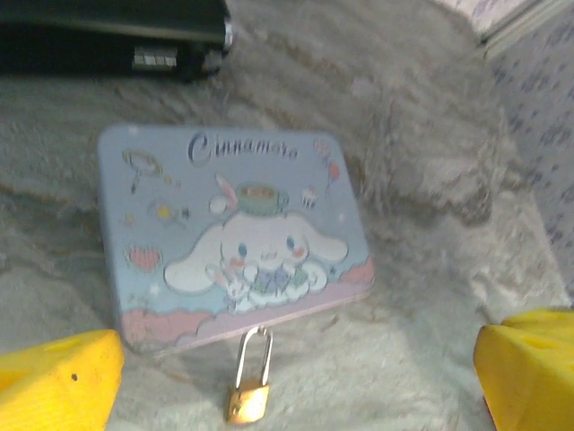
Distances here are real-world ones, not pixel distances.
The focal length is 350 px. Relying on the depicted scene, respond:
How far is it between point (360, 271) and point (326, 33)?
12.91 inches

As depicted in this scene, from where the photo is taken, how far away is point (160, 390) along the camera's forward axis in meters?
0.236

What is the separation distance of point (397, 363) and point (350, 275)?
0.494 ft

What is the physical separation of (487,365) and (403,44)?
54.6cm

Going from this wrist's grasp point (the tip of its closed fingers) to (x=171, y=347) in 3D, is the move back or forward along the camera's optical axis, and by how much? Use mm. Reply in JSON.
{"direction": "forward", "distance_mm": 87}

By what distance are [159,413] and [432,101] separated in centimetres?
51.4

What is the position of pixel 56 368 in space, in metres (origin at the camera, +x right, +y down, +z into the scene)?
(-0.047, 0.031, 0.070)

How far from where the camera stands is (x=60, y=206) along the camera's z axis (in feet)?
0.783

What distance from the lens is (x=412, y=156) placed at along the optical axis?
45.4 centimetres

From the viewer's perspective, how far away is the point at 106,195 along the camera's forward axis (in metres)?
0.185

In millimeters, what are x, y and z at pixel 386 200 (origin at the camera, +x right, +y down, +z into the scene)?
(109, -18, 404)

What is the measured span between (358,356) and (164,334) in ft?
0.665

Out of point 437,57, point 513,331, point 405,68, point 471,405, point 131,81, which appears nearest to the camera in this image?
point 513,331

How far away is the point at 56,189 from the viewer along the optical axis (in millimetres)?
240

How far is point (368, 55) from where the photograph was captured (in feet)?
1.555

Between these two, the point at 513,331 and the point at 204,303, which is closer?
the point at 513,331

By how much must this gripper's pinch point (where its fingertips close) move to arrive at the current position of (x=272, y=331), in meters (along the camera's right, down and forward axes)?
(-0.017, 0.060, 0.196)

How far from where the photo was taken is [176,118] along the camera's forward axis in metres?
0.303

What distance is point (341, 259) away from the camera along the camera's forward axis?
252 mm

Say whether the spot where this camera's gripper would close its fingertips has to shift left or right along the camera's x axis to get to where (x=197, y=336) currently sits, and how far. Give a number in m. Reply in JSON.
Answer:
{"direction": "left", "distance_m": 0.052}

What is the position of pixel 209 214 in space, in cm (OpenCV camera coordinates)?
(-4.9, -0.1, 21.2)

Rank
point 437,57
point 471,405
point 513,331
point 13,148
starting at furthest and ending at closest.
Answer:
point 437,57
point 471,405
point 13,148
point 513,331

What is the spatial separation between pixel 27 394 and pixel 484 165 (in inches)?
23.73

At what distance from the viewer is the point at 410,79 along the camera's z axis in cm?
50.9

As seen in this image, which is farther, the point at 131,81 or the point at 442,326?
the point at 442,326

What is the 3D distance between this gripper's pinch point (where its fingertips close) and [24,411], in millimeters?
58

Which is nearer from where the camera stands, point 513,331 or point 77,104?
point 513,331
